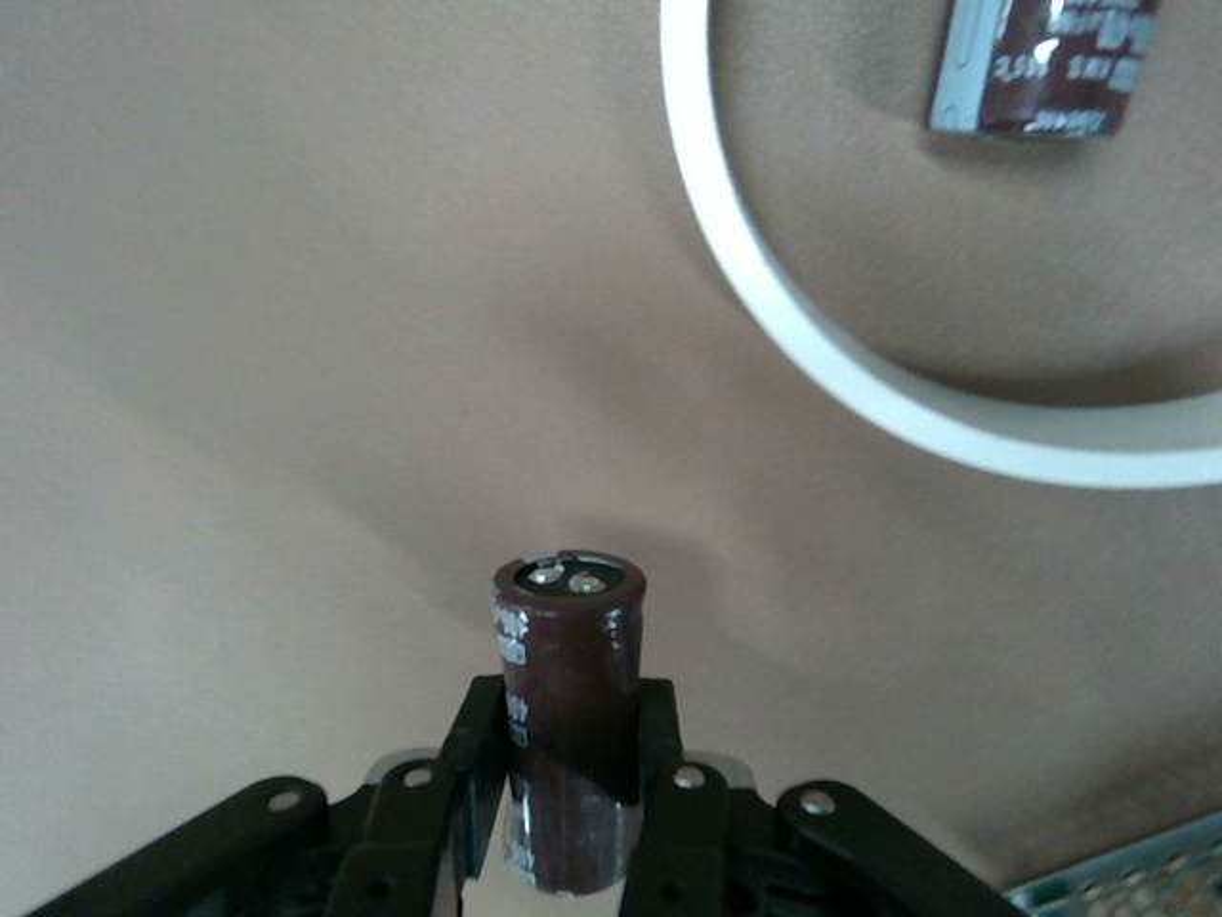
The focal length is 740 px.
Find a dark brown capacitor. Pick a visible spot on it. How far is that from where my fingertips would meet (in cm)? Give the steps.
Where the fingertips would meet: pixel (570, 746), depth ≈ 16.4 cm
Dark brown capacitor: pixel (569, 709), depth ≈ 13.3 cm
Ahead = object depth − fingertip depth = 13.3 − 16.4 = -3.1 cm
Right of the fingertips ≈ 0.2 cm
Down from the fingertips ≈ -1.8 cm
Distance = √(ahead² + right² + down²) = √((-3.1)² + 0.2² + (-1.8)²) = 3.6 cm
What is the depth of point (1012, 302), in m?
0.147
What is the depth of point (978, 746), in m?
0.186
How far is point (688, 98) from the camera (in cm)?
12.5
